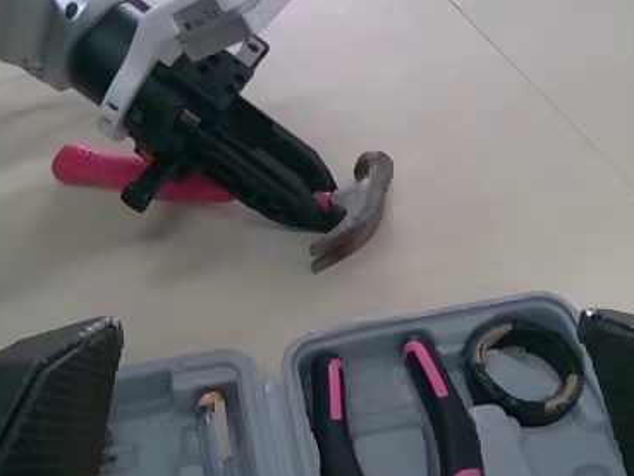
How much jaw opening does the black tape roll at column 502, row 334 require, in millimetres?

45 mm wide.

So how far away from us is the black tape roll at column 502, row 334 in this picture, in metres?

0.27 m from the camera.

